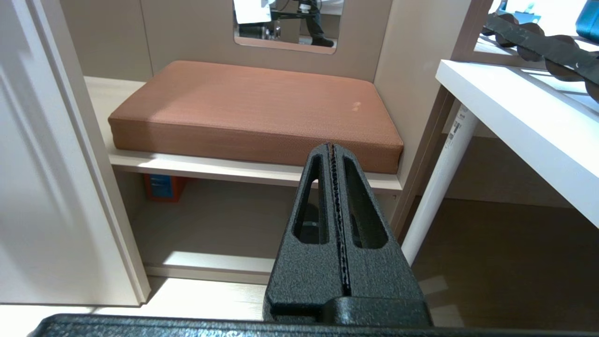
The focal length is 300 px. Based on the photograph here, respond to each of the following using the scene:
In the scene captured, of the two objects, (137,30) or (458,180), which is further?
(458,180)

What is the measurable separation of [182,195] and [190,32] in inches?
21.70

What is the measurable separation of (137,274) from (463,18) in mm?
913

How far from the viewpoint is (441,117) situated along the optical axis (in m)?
0.590

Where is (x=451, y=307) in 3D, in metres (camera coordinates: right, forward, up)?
(0.461, 0.921, -0.420)

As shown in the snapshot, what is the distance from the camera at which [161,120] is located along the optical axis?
67.2cm

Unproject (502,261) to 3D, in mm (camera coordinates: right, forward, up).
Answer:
(727, 1084, -328)

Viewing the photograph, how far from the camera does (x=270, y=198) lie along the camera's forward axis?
1.123m

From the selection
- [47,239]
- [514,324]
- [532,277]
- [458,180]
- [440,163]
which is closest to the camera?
[440,163]

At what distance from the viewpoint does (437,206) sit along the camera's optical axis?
2.021ft

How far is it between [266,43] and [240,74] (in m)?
0.144

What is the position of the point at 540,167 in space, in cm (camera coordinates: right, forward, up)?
(24.6, 30.7, 0.3)

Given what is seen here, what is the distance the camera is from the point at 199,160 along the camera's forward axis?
71.0cm

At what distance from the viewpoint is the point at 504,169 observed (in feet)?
4.162

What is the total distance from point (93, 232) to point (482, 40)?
2.997ft

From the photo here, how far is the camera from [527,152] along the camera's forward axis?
0.326 metres

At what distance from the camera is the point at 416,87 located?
662 mm

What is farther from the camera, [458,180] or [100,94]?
[458,180]

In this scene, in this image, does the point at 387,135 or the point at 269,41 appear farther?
the point at 269,41

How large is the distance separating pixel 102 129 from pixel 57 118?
266 millimetres

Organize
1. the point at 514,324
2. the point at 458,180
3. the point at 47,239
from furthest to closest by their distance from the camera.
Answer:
the point at 458,180
the point at 514,324
the point at 47,239

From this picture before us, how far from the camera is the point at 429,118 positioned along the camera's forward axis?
59.5 cm

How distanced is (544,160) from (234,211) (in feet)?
2.976
